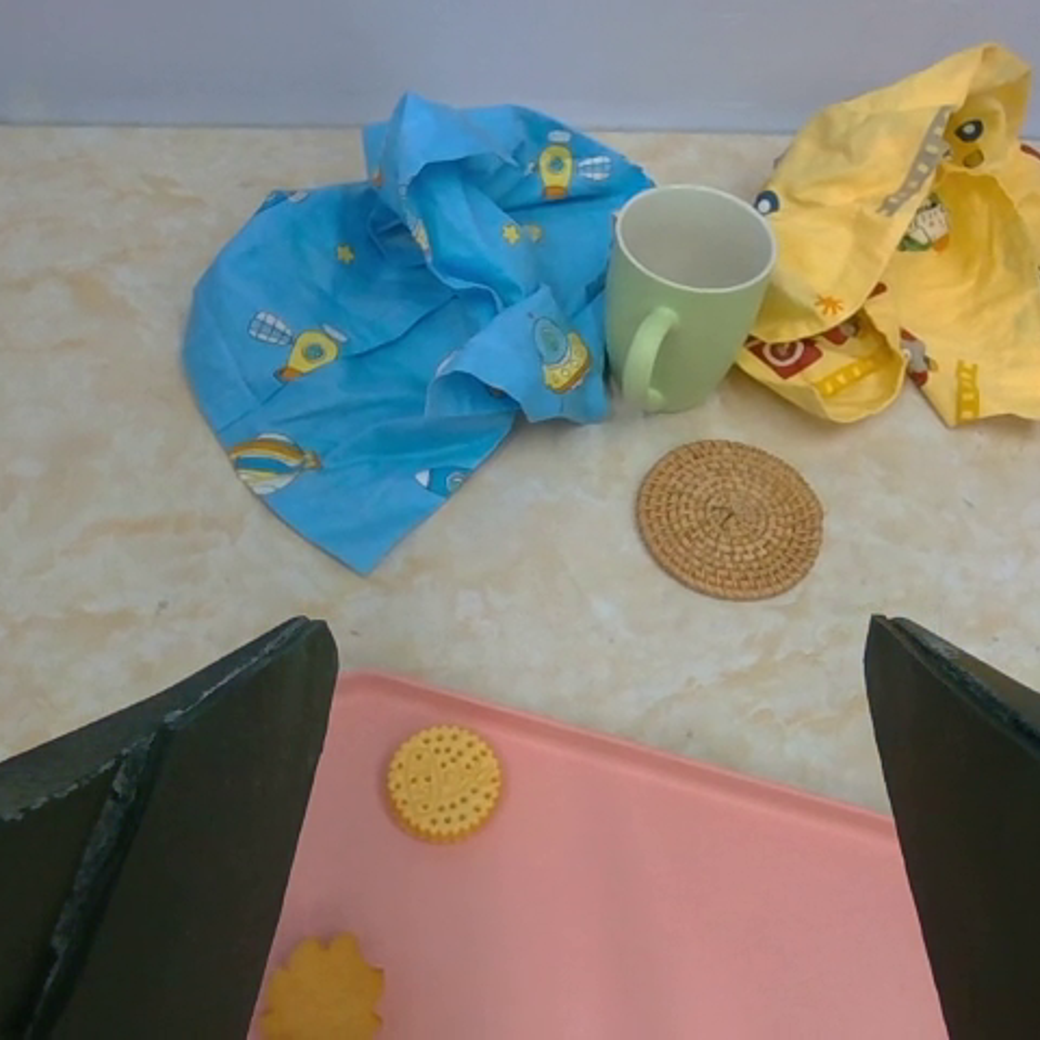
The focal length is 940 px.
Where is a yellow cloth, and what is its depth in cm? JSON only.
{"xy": [908, 200], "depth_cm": 53.1}
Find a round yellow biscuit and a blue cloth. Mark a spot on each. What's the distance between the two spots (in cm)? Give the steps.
Round yellow biscuit: at (443, 763), depth ~ 39.1 cm
Blue cloth: at (399, 313), depth ~ 52.5 cm
Difference in the image plane ~ 22.3 cm
Depth difference = 52.5 - 39.1 = 13.4 cm
Distance = sqrt(difference in the image plane**2 + depth difference**2) = sqrt(22.3**2 + 13.4**2) = 26.0 cm
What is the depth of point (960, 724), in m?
0.110
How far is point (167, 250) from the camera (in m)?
0.560
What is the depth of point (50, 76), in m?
0.612
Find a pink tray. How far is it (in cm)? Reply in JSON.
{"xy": [672, 900], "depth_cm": 37.7}
